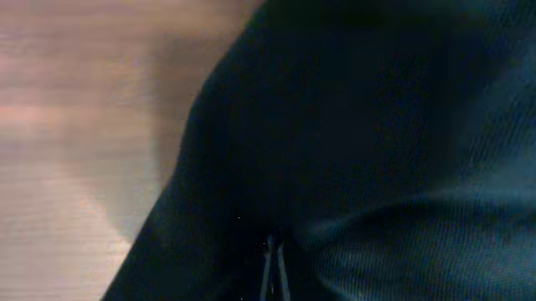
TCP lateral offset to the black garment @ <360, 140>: right by 3.3 centimeters
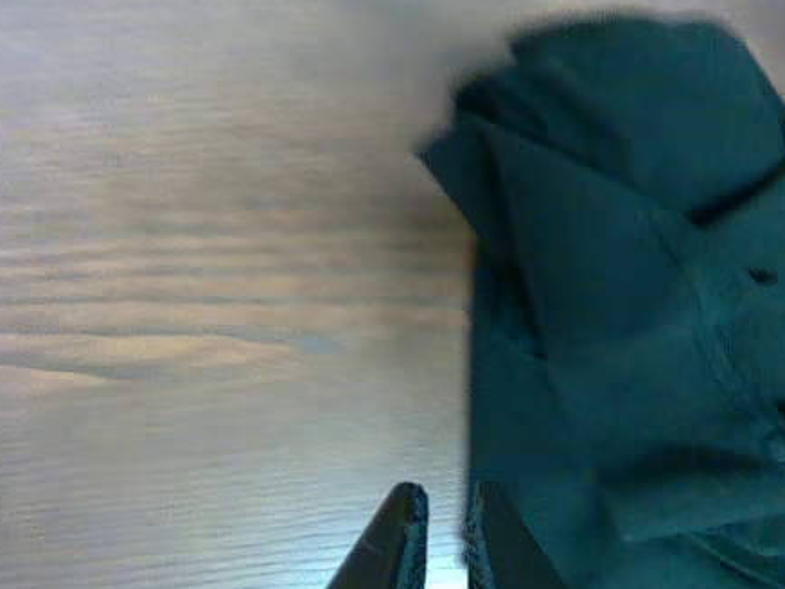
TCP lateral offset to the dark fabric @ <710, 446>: right by 11.9 centimeters
